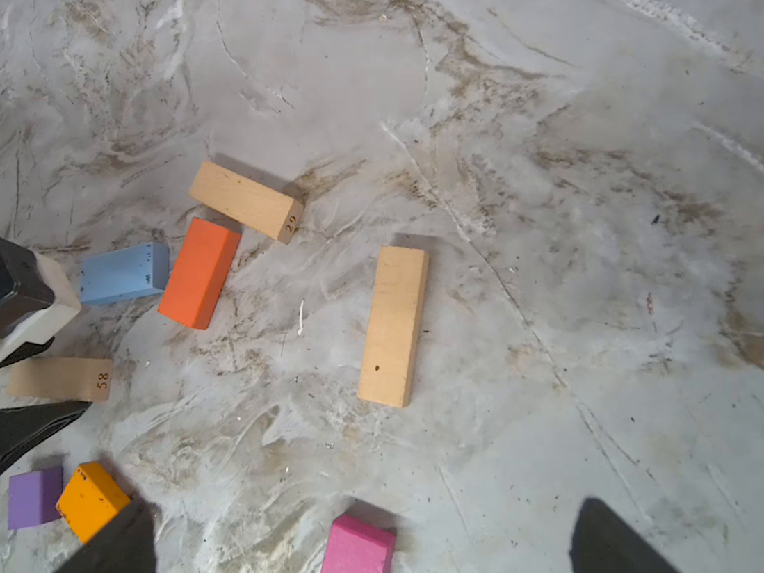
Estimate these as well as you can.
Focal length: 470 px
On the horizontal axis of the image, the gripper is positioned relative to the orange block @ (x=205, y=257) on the right.
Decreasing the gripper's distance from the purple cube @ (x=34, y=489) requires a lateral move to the left.
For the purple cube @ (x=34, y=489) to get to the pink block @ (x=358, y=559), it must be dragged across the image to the right.
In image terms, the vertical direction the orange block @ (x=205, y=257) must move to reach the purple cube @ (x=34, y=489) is down.
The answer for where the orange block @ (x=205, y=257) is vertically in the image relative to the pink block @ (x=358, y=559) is up.
